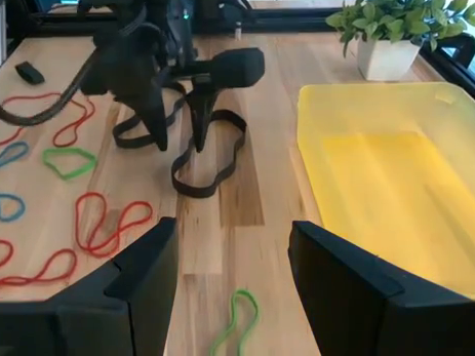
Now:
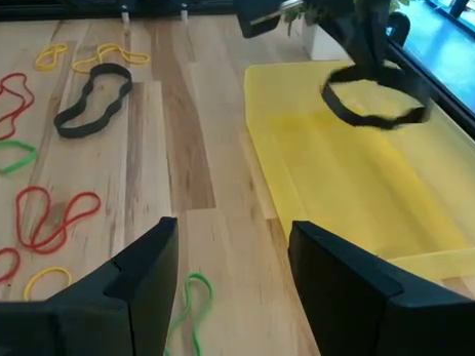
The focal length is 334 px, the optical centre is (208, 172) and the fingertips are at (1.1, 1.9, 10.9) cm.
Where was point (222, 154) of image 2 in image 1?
[271, 171]
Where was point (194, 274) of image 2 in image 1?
[240, 290]
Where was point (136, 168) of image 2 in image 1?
[188, 182]
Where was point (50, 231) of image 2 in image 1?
[105, 236]
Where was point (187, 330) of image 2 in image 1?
[232, 348]
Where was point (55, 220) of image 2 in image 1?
[110, 225]
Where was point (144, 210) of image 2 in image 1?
[194, 223]
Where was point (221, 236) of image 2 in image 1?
[268, 254]
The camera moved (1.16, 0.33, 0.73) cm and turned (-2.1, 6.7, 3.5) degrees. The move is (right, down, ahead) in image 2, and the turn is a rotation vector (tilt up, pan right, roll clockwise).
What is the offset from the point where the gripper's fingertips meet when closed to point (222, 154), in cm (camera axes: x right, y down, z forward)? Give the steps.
Same point in image 1: (271, 171)
Lens distortion: small
Without the rotation = (271, 171) rotated by (2.1, -6.7, -3.5) degrees = (231, 156)
Disparity in x = 231 - 222 = 9 px, too small to triangulate
Estimated depth ~ 37.2 cm
Right of the camera = (x - centre x) * depth / focal length = (222 - 208) * 37.2 / 334 = 1.6 cm
Down from the camera = (y - centre y) * depth / focal length = (154 - 172) * 37.2 / 334 = -2.0 cm
From the fingertips = (right, down, depth) - fingertips = (1.6, -2.0, 37.2) - (1.1, 1.9, 10.9) = (0.5, -3.9, 26.3) cm
Between the fingers? no
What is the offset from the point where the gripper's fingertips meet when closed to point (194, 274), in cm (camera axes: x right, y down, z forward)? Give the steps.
Same point in image 1: (240, 290)
Lens distortion: small, but the shift is too small to rely on once the turn is undone
Estimated depth ~ 27.4 cm
Right of the camera = (x - centre x) * depth / focal length = (194 - 208) * 27.4 / 334 = -1.1 cm
Down from the camera = (y - centre y) * depth / focal length = (274 - 172) * 27.4 / 334 = 8.4 cm
From the fingertips = (right, down, depth) - fingertips = (-1.1, 8.4, 27.4) - (1.1, 1.9, 10.9) = (-2.2, 6.5, 16.5) cm
Between the fingers? no
